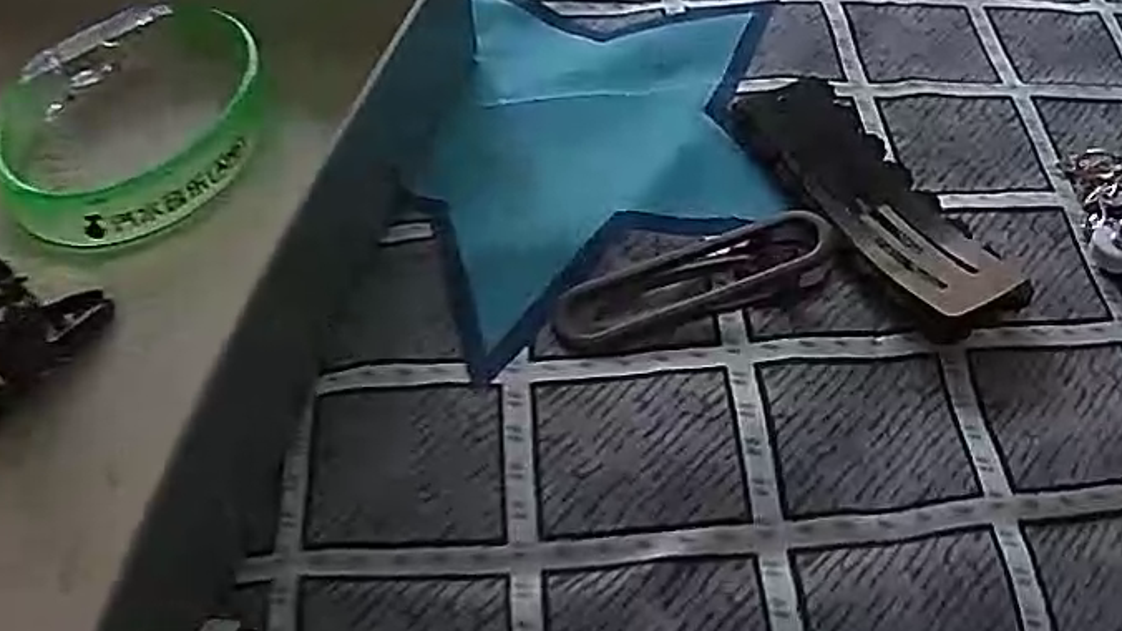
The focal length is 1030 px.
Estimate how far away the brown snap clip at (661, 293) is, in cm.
21.4
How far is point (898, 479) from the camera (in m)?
0.185
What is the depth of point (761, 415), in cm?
19.2
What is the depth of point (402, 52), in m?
0.206
